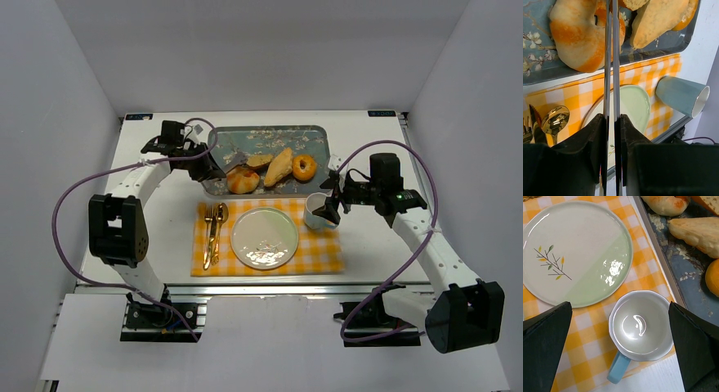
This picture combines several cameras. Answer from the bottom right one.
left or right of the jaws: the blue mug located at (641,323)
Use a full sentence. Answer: The blue mug located at (641,323) lies to the gripper's right.
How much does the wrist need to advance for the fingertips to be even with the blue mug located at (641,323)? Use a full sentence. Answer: The fingertips would draw even with the blue mug located at (641,323) after a forward move of 64 mm.
